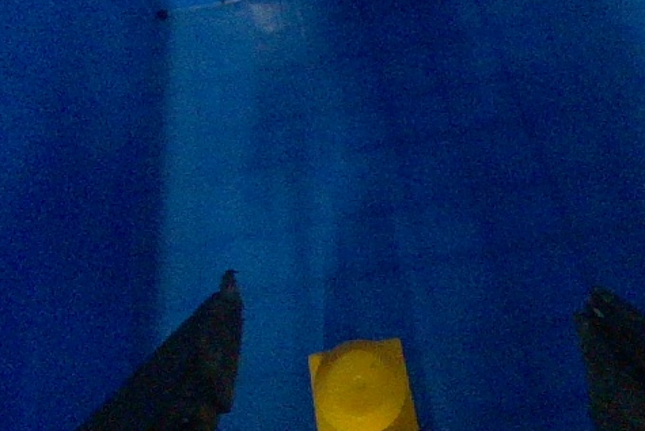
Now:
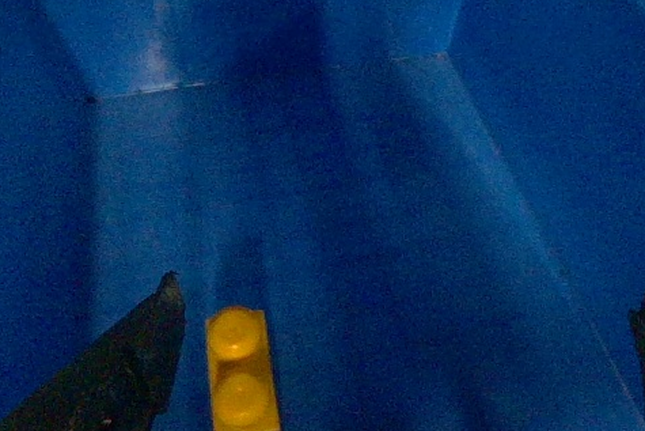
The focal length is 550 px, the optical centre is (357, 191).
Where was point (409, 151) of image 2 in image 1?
[610, 71]
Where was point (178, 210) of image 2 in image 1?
[274, 162]
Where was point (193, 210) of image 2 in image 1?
[295, 162]
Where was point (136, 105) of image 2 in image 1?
[218, 18]
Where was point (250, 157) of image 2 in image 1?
[372, 85]
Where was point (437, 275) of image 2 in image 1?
out of view
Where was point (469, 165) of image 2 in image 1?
out of view
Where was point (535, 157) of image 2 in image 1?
out of view
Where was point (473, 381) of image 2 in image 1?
out of view
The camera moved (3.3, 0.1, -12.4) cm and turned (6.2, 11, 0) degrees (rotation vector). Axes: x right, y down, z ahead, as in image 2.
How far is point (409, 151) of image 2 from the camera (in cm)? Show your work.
In image 1: (610, 71)
Lens distortion: small
Corrected for the turn = (610, 71) rotated by (-6.2, -11, 0) degrees = (488, 138)
Parallax in x = 488 - 409 = 79 px
Pixels from centre = 488 - 357 = 131 px
Depth = (focal length * move right - pixels from centre * move ahead) / parallax = (550 * 3.3 - 131 * (-12.4)) / 79 = (1815 - (-1624.4)) / 79 = 3439.4 / 79 = 43.5 cm
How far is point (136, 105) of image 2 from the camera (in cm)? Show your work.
In image 1: (218, 18)
Lens distortion: small
Corrected for the turn = (218, 18) rotated by (-6.2, -11, 0) degrees = (104, 72)
Parallax in y = 72 - 105 = -33 px
Pixels from centre = 72 - 191 = -119 px
Depth = (focal length * move down - pixels from centre * move ahead) / parallax = (550 * 0.1 - (-119) * (-12.4)) / (-33) = (55 - 1475.6) / (-33) = -1420.6 / (-33) = 43.0 cm
